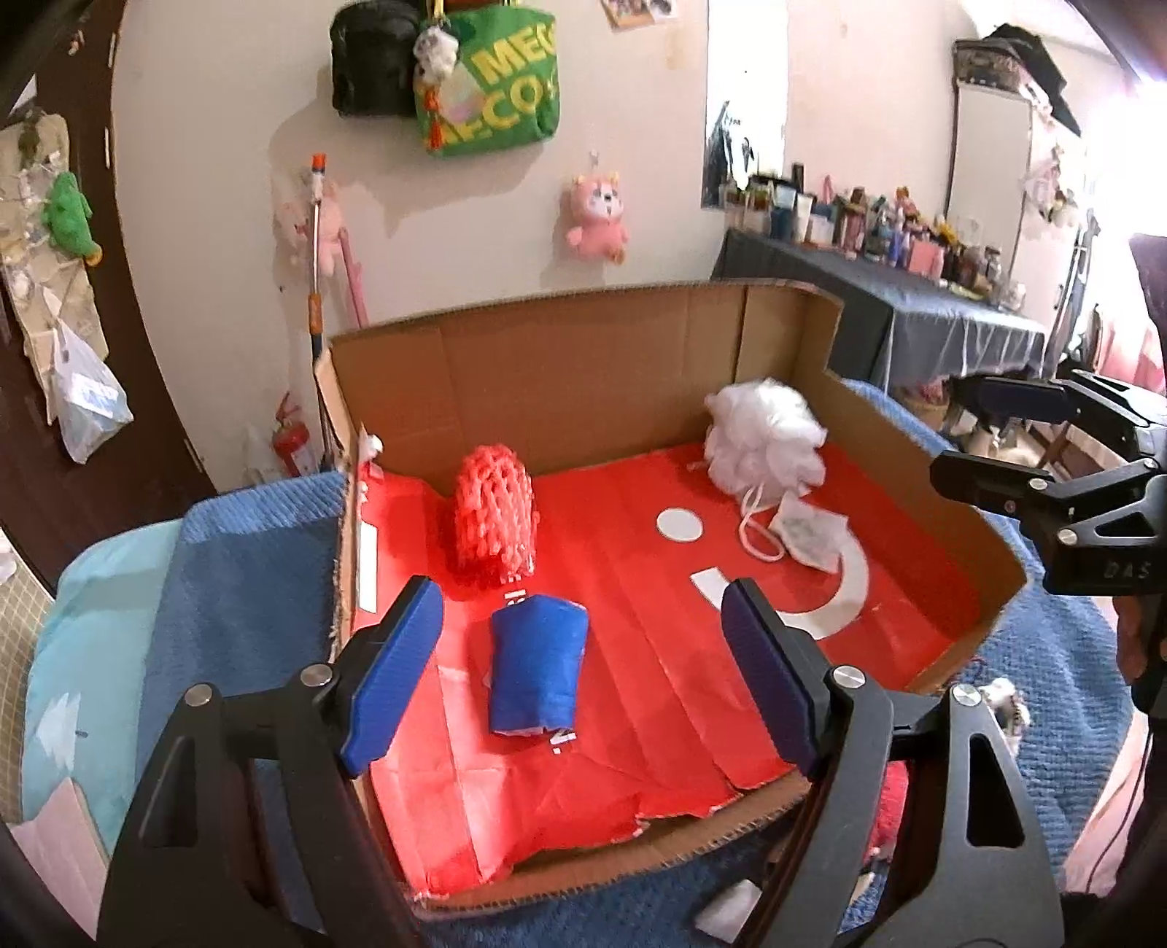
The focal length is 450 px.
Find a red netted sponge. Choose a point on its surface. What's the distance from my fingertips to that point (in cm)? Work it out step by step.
Where the fingertips would meet: at (578, 583), depth: about 13.1 cm
Red netted sponge: at (497, 521), depth: about 24.3 cm
Ahead = object depth - fingertip depth = 24.3 - 13.1 = 11.2 cm
Right of the fingertips: about -4.5 cm
Down from the fingertips: about -0.4 cm
Straight-line distance = sqrt(ahead^2 + right^2 + down^2) = sqrt(11.2^2 + (-4.5)^2 + (-0.4)^2) = 12.1 cm
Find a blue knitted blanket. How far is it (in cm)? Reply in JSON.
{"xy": [241, 569], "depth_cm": 25.2}
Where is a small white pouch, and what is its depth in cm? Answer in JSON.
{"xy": [807, 536], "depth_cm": 27.4}
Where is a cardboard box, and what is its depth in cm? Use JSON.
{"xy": [584, 364], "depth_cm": 28.9}
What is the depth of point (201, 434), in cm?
110.4
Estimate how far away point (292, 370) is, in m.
1.099
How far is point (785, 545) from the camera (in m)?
0.269
